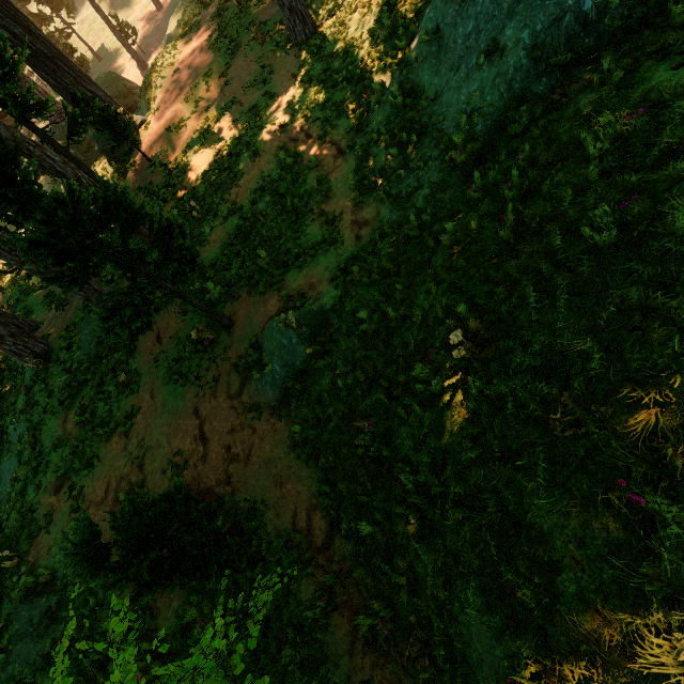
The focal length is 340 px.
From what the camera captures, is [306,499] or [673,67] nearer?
[673,67]

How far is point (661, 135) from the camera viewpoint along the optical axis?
344 centimetres

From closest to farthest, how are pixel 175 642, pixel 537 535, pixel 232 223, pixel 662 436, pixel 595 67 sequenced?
1. pixel 662 436
2. pixel 537 535
3. pixel 595 67
4. pixel 175 642
5. pixel 232 223

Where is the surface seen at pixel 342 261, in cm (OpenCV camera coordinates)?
(1, -204, 865)

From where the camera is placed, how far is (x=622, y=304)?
9.75 ft

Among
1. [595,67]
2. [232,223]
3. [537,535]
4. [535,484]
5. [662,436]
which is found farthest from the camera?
[232,223]

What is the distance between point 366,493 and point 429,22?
11.4 m

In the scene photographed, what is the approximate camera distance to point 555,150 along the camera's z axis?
4.91 m

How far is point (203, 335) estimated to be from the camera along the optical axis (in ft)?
31.3

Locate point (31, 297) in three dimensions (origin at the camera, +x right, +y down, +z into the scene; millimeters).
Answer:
(-15717, -2245, 17312)

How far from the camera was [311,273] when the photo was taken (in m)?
9.27

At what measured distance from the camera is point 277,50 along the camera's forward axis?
16.3 meters

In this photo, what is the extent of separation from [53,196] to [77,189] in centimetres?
158

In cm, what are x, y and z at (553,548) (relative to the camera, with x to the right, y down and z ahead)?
(186, 183, 302)

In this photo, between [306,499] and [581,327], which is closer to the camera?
[581,327]

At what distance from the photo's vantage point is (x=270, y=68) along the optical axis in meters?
16.1

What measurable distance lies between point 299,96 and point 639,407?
15195 mm

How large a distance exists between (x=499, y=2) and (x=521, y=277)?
20.7ft

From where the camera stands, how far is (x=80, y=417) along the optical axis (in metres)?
10.9

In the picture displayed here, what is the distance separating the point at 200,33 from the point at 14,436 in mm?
24748

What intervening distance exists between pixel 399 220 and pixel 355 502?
613 centimetres

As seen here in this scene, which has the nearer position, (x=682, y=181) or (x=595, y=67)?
(x=682, y=181)

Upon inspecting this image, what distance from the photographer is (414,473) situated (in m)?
5.39
